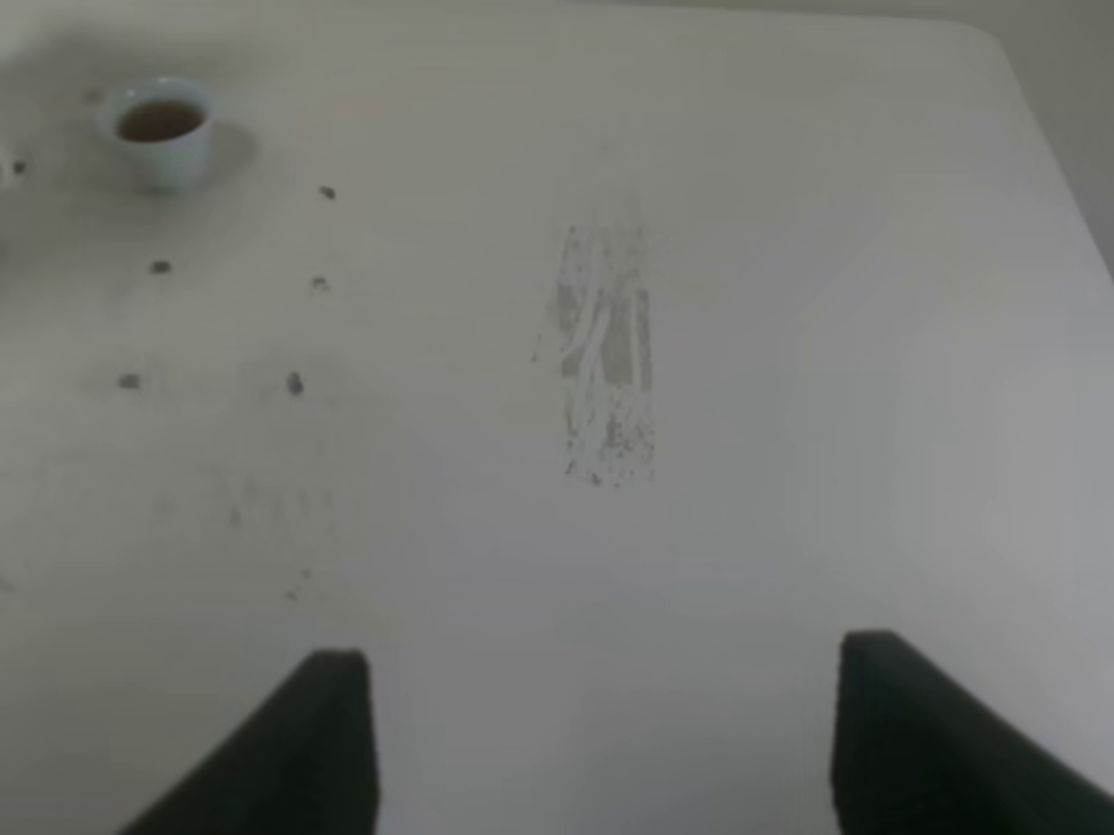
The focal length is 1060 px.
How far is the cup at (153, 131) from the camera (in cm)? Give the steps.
Physical size ≈ 5.7 cm
Edges: (147, 185), (160, 76)
Size in pixels = √((160 - 147)² + (185 - 76)²) = 110 px
Distance = focal length · physical size / size in pixels = 1060 · 5.7 / 110 = 54.9 cm
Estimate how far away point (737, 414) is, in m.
0.477
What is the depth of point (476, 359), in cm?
48.9
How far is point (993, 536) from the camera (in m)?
0.442
